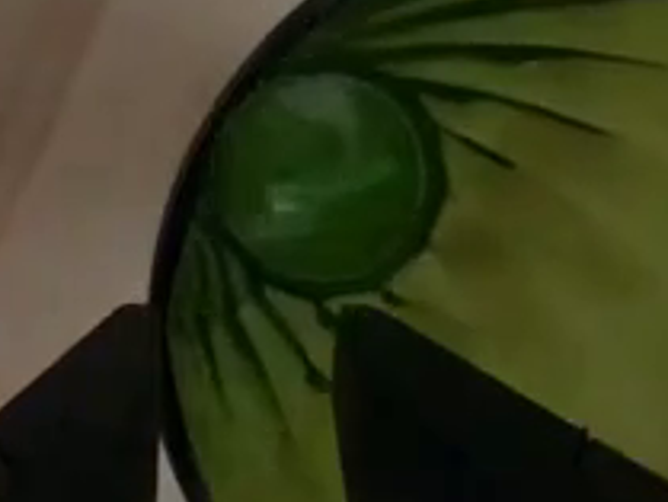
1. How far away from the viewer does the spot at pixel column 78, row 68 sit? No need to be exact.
0.24 m
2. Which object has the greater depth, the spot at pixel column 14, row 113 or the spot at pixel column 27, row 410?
the spot at pixel column 14, row 113
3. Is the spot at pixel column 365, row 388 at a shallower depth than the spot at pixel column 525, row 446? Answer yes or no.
no
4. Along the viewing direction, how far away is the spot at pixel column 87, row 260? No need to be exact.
0.25 m
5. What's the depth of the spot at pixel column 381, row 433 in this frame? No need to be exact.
0.09 m
